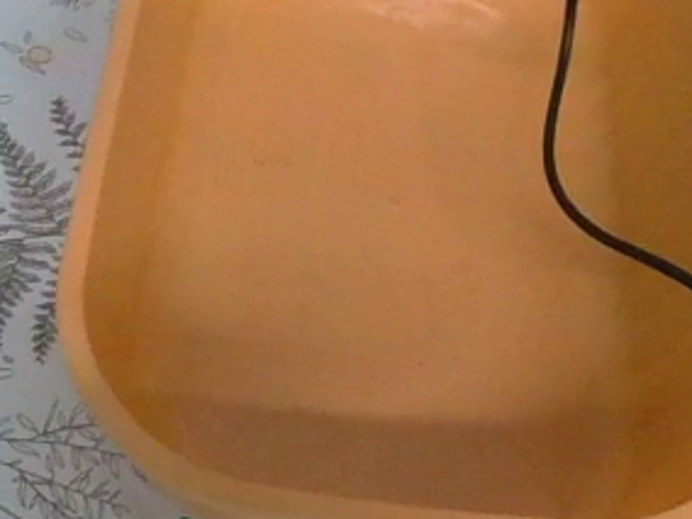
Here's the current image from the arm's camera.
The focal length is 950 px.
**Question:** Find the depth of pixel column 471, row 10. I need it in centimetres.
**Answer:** 35 cm

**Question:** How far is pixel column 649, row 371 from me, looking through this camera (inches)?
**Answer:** 10 in

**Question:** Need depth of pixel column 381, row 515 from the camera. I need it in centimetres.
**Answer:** 18 cm

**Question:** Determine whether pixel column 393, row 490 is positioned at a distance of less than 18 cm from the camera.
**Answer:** No

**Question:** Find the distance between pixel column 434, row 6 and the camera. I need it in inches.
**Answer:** 14 in

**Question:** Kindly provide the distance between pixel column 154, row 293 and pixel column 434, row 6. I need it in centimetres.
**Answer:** 15 cm

